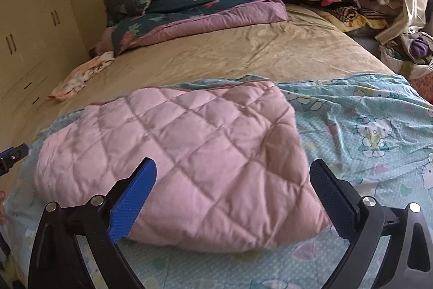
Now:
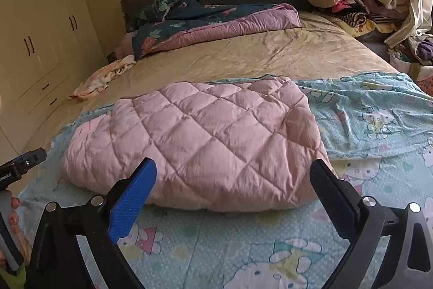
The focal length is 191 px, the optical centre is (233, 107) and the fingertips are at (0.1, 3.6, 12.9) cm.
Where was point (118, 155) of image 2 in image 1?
[78, 181]
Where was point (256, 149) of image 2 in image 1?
[227, 183]
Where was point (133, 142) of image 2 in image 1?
[91, 166]
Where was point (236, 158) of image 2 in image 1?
[201, 196]
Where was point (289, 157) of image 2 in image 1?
[267, 194]
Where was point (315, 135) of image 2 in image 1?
[301, 167]
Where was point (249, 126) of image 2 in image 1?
[219, 151]
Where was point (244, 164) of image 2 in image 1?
[211, 204]
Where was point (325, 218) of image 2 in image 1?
[309, 255]
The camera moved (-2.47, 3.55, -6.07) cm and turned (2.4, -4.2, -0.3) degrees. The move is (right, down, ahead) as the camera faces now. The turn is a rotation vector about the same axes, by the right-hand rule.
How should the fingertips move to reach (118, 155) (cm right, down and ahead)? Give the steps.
Same point in image 1: (78, 181)
Lens distortion: too large to triangulate
Depth ≈ 26.6 cm
Right of the camera ≈ -18.9 cm
Down from the camera ≈ 8.0 cm
From the fingertips = (right, down, depth) − fingertips = (-18.9, 8.0, 26.6) − (0.1, 3.6, 12.9) = (-19.0, 4.4, 13.7) cm
Between the fingers? no
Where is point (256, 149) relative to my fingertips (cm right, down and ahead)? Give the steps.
Same point in image 1: (227, 183)
Lens distortion: too large to triangulate
Depth ≈ 25.6 cm
Right of the camera = (x − centre x) × depth ÷ focal length = (256 − 233) × 25.6 ÷ 191 = 3.1 cm
Down from the camera = (y − centre y) × depth ÷ focal length = (149 − 107) × 25.6 ÷ 191 = 5.6 cm
From the fingertips = (right, down, depth) − fingertips = (3.1, 5.6, 25.6) − (0.1, 3.6, 12.9) = (3.0, 2.0, 12.7) cm
Between the fingers? no
